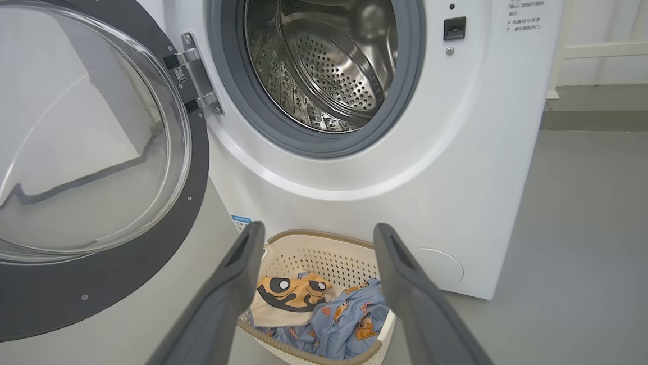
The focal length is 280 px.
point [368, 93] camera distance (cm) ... 71.4
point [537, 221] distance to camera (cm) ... 65.7
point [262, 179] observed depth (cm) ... 54.4
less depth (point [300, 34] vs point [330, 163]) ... point [330, 163]
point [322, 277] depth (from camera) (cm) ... 54.8
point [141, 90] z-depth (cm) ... 38.9
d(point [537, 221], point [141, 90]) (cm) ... 83.3
